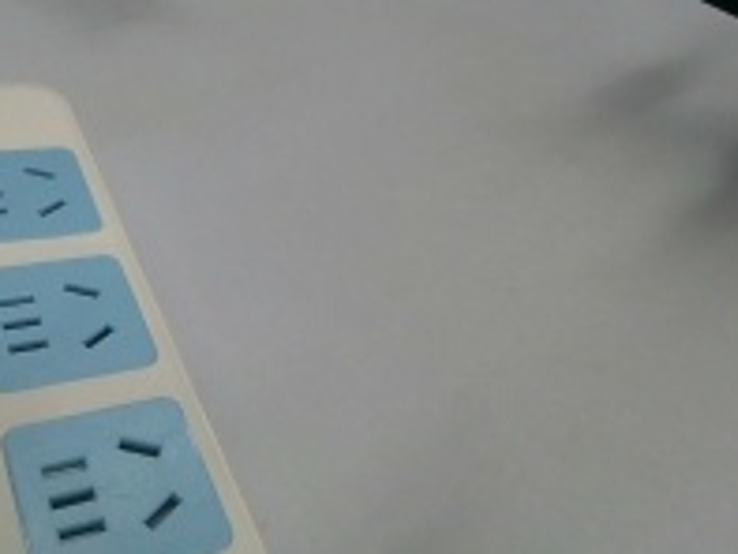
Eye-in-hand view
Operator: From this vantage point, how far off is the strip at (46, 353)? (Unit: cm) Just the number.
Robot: 16.2
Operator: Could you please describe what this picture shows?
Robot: The picture shows part of a white power strip with blue socket panels at the left, lying on a plain grey surface with some soft shadows.
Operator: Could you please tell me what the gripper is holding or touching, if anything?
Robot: No object can be seen being held or touched by a gripper in this view.
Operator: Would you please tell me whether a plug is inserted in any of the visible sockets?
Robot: No, none of the visible sockets has a plug in it.
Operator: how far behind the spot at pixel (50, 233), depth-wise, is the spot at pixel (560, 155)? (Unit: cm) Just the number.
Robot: 15.9
